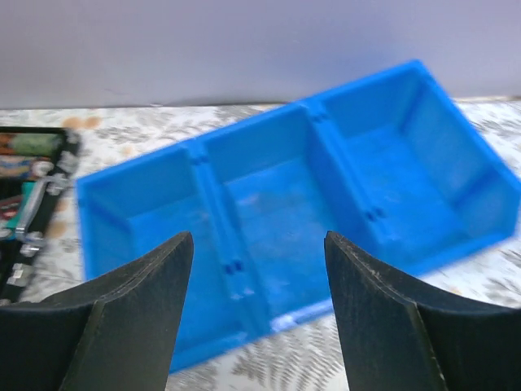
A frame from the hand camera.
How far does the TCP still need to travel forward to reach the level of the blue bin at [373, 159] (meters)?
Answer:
Approx. 0.270 m.
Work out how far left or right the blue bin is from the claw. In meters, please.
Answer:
Right by 0.167 m.
